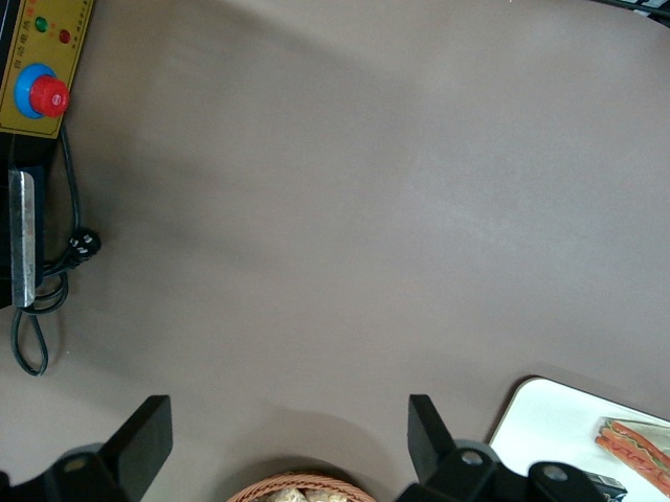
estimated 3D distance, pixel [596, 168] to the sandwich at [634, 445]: 344mm
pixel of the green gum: not found
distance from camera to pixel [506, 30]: 459mm
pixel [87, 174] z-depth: 497mm
